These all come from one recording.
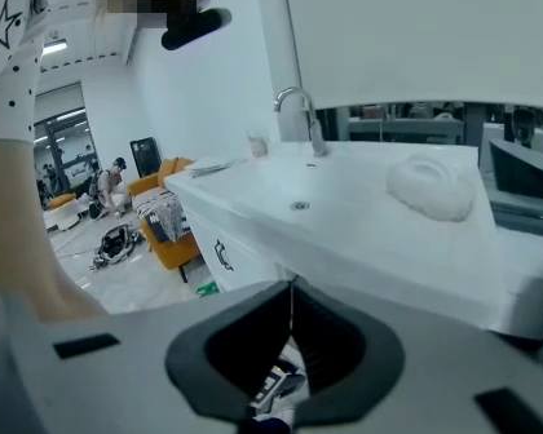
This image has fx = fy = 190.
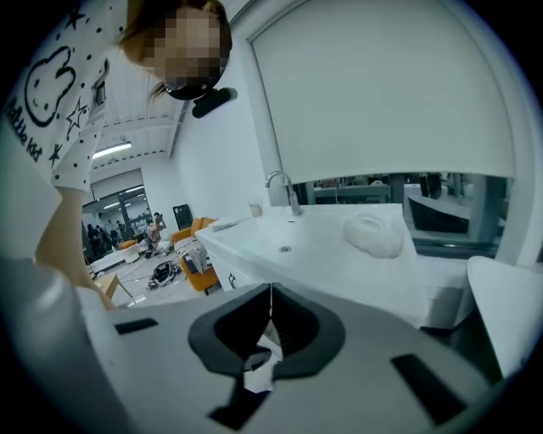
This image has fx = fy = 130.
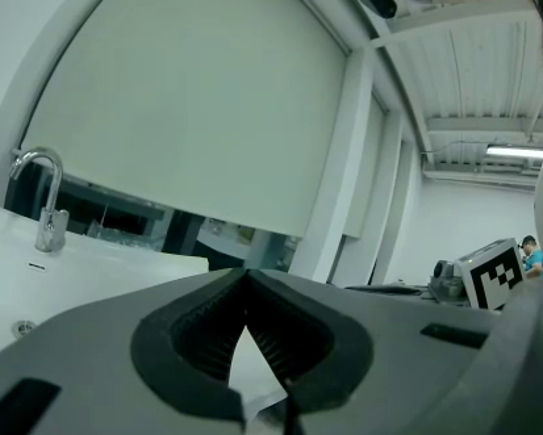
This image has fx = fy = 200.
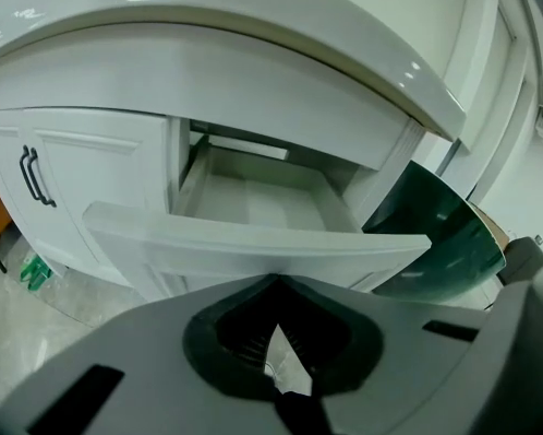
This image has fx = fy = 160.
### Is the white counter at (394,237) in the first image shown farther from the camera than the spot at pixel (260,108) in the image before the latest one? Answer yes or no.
No.

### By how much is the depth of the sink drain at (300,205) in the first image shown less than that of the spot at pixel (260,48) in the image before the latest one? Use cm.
33.5 centimetres.

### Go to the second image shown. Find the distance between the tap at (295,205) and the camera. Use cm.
65.2 centimetres.

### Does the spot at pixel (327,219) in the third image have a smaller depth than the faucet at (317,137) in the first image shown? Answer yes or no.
No.

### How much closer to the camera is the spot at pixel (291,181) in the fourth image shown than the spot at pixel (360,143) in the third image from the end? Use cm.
20.6 centimetres.

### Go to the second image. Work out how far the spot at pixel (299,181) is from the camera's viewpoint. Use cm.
90.3 centimetres.

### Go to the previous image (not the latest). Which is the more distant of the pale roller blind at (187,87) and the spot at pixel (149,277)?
The pale roller blind at (187,87).

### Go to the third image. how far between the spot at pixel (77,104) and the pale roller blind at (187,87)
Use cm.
42.4 centimetres.

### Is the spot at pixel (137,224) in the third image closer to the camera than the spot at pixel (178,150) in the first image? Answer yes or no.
Yes.

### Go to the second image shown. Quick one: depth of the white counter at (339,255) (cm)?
30.9 centimetres.

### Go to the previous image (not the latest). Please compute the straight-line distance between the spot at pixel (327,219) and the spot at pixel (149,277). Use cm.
105.4 centimetres.

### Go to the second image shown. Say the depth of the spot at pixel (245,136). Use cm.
86.9 centimetres.

